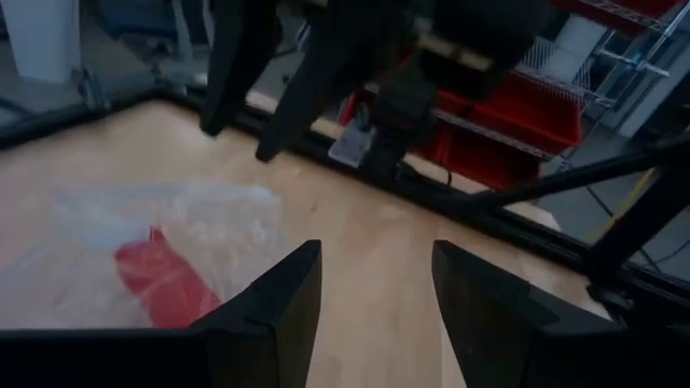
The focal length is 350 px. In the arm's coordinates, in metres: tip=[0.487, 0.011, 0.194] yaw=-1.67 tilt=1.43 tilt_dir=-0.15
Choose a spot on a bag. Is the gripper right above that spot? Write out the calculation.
Bag: pixel (163, 243)
Where the gripper would land: below the picture
Gap right in the picture ≈ -0.114 m
Gap up in the picture ≈ 0.133 m
Picture right, in the arm's axes = (cos(yaw), sin(yaw)) = (cos(-1.67), sin(-1.67)) = (-0.099, -0.995)
Picture up, in the arm's axes = (-sin(yaw), cos(yaw)) = (0.995, -0.099)
Move = gap right · picture right + gap up · picture up = -0.114 · (-0.099, -0.995) + 0.133 · (0.995, -0.099) = (0.144, 0.100) m
Goal = tip + move = (0.487, 0.011) + (0.144, 0.100) = (0.631, 0.111) m
Distance to move = √(0.144² + 0.100²) = 0.175 m
Lined up (within 0.02 m)? 0.175 ≥ 0.02, so no
